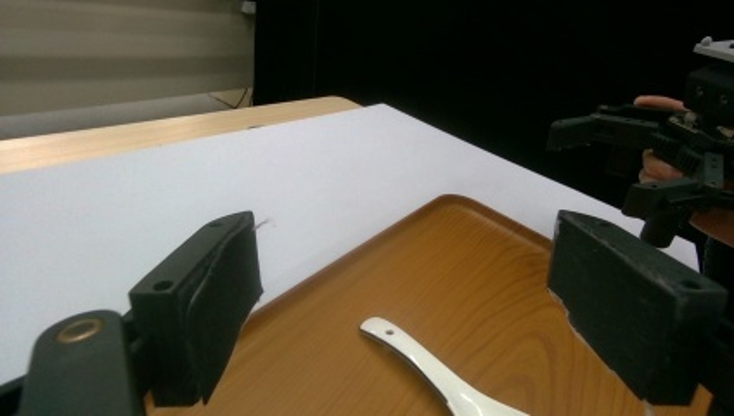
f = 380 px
Input: Tell me the distance from the viewpoint to the spot at pixel 263,92. Roughly is fine. Reply in plain English.
Output: Around 1.39 metres.
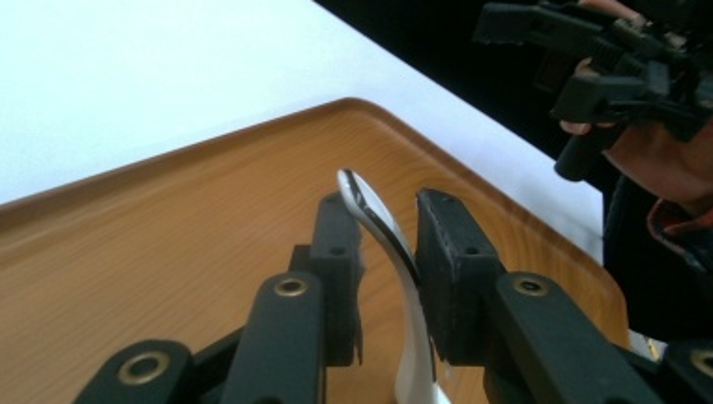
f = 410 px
Input: Tell me the distance from the viewpoint to the spot at pixel 631,79. Roughly is fine. Reply in plain English.
Output: Around 0.21 metres.
